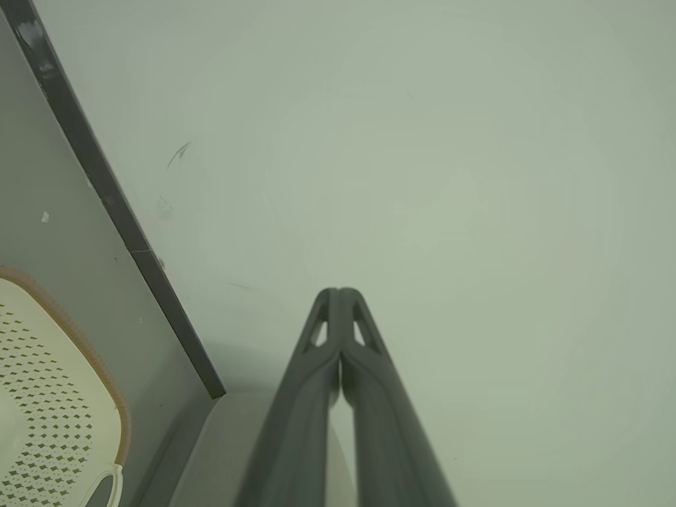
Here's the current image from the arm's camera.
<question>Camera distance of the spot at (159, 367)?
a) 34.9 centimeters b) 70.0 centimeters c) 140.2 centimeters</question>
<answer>b)</answer>
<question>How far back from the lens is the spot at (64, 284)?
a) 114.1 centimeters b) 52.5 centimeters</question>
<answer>b)</answer>
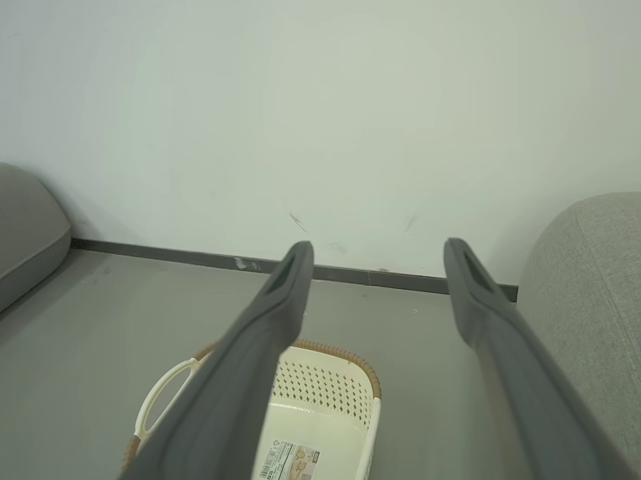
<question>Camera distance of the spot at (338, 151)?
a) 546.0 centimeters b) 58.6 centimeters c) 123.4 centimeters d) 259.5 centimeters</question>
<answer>b)</answer>
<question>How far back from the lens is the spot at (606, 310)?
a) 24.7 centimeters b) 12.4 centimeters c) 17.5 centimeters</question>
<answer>a)</answer>
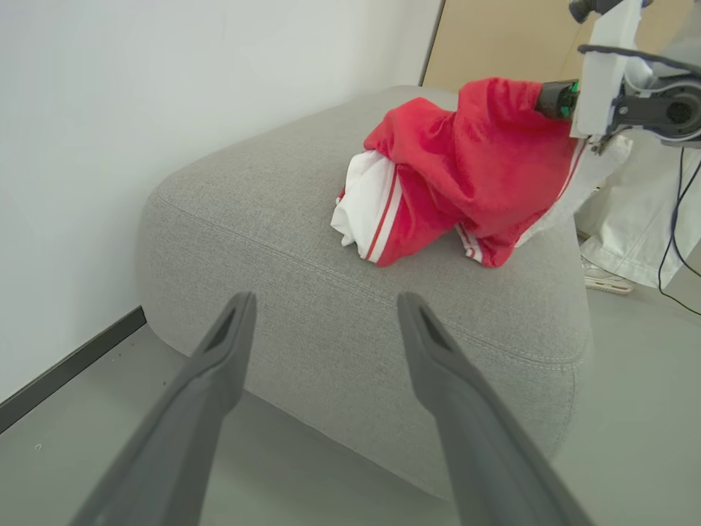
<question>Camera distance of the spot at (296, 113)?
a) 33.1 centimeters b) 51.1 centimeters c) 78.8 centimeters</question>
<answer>c)</answer>
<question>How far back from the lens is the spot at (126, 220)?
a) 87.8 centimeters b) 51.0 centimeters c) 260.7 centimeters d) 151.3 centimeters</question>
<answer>b)</answer>
